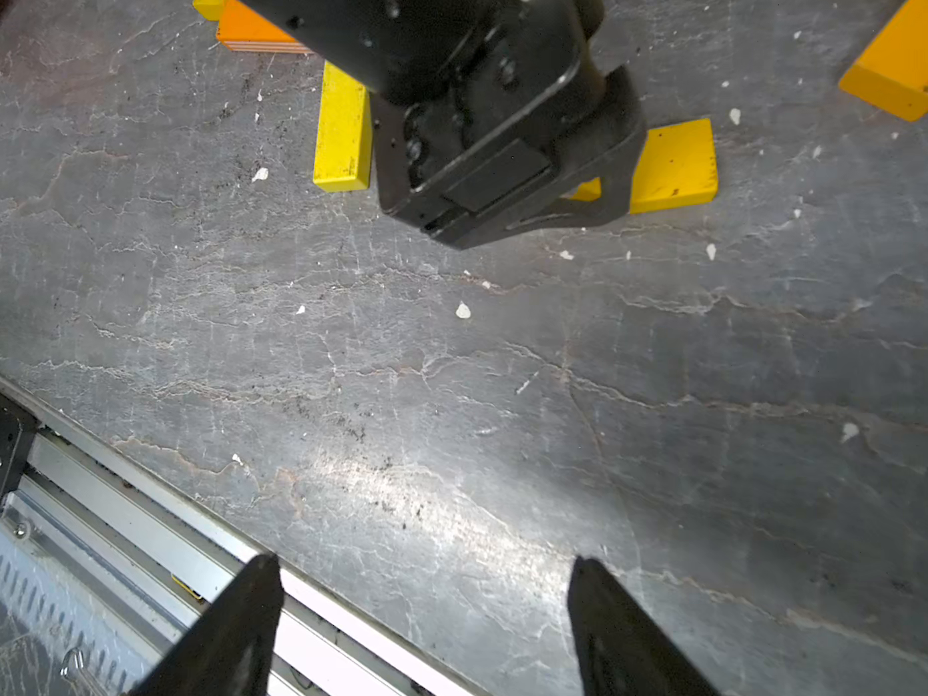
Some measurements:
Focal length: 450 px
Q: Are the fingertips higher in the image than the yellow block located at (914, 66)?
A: no
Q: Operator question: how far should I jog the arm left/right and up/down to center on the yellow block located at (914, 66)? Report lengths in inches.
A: right 6.9 in, then up 3.6 in
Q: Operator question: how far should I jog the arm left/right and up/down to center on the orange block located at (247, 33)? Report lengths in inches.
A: left 4.7 in, then up 4.5 in
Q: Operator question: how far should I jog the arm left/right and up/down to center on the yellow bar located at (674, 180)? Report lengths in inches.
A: right 4.0 in, then up 2.1 in
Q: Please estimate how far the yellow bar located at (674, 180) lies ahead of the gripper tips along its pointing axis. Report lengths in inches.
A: 5.2 in
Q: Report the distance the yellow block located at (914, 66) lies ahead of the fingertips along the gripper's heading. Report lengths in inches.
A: 4.9 in
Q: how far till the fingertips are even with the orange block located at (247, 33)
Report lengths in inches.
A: 10.7 in
